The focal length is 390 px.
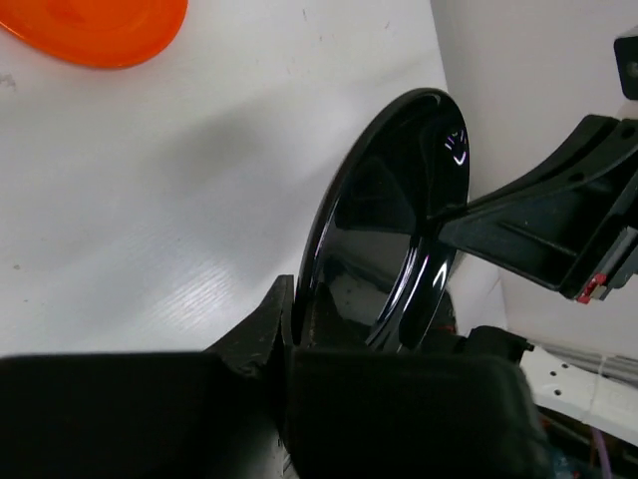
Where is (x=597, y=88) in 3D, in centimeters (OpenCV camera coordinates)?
(38.3, -21.3, 53.2)

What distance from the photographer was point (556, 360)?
482 mm

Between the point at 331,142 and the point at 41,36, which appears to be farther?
the point at 331,142

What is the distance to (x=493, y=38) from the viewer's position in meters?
0.58

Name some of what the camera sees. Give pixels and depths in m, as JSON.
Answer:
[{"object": "glossy black plate", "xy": [389, 230], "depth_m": 0.202}, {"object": "orange plate", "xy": [100, 25], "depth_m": 0.262}]

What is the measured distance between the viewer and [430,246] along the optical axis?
0.772 feet

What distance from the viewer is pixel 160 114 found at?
30.2 centimetres

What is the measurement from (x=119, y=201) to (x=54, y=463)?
0.29 meters

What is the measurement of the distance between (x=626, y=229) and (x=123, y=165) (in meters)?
0.32

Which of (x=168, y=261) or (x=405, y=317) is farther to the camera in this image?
(x=168, y=261)

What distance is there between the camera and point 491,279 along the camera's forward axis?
780mm

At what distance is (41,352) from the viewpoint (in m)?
0.26

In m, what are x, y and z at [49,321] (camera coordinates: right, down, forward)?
(-0.181, 0.053, 0.260)

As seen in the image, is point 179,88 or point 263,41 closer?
point 179,88

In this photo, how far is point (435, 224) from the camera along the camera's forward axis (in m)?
0.23

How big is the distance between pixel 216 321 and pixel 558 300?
2.241 ft

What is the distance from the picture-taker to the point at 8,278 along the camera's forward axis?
0.795ft
